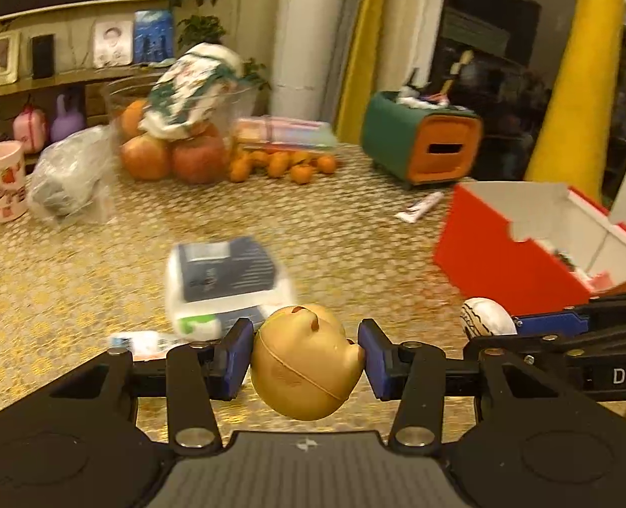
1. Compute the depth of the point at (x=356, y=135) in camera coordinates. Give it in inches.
Approx. 69.6 inches.
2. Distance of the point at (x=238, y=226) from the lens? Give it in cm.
Approx. 47.3 centimeters.
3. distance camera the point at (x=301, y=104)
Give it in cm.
Approx. 173.4 centimeters.
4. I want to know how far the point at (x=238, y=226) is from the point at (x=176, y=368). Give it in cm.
Approx. 39.5 centimeters.
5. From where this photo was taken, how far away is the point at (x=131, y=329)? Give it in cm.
Approx. 31.0 centimeters.
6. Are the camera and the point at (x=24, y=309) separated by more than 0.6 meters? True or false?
False.
